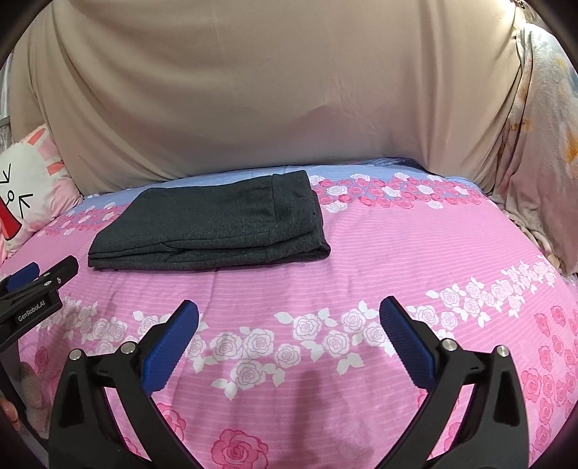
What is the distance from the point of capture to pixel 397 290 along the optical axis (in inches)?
7.37

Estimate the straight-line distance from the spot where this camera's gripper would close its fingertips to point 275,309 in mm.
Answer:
58

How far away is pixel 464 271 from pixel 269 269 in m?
0.226

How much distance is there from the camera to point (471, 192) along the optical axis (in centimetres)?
36.1

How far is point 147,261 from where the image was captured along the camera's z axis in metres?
0.219

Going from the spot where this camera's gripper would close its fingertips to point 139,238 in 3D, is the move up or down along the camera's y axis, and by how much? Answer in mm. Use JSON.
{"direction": "up", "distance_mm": 32}

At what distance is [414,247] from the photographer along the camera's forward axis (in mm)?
239

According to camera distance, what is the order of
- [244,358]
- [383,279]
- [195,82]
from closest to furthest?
1. [244,358]
2. [383,279]
3. [195,82]

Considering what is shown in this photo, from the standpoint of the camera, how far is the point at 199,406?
106 millimetres

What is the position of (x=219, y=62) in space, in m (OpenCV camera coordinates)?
(-0.114, -0.290, 0.276)

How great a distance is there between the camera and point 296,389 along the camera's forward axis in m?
0.121

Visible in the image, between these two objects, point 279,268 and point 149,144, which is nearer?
point 279,268

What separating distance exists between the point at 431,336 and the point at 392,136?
0.476 metres

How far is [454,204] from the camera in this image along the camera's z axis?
33.1 cm

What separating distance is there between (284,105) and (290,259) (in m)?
0.279

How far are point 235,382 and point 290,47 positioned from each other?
43.7 cm

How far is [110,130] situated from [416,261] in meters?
0.649

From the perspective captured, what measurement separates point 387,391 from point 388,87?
46.8 centimetres

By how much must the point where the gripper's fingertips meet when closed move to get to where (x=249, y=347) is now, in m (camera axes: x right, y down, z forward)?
(-0.029, 0.049, 0.019)

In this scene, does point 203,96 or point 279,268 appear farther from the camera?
point 203,96

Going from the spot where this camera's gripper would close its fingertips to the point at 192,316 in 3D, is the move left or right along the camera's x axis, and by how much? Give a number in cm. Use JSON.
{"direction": "left", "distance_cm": 4.9}

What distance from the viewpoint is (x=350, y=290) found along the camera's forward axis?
0.633ft

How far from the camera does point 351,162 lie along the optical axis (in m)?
0.486

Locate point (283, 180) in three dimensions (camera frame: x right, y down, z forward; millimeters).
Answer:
(-6, -74, 296)

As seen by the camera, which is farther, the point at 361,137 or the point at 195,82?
the point at 361,137

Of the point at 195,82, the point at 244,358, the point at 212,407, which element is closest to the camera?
the point at 212,407

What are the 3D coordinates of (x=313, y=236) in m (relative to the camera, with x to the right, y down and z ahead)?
(0.026, 0.002, 0.216)
